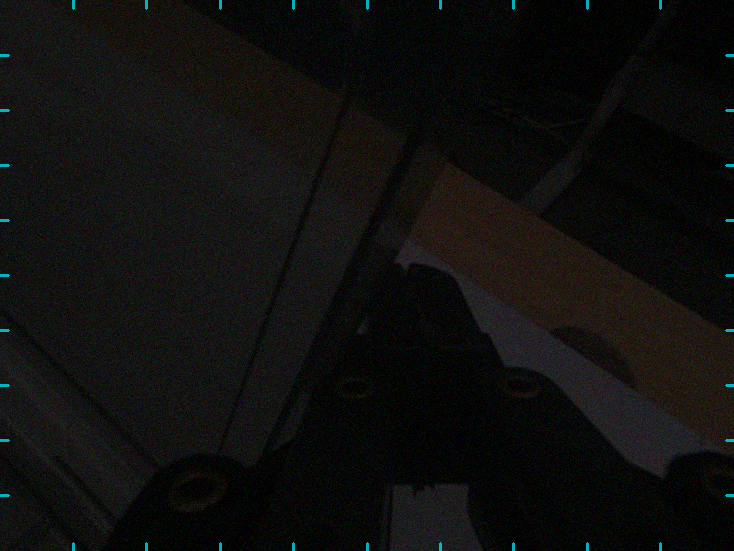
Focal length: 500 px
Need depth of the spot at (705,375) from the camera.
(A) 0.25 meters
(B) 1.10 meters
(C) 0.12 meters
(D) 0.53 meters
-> A
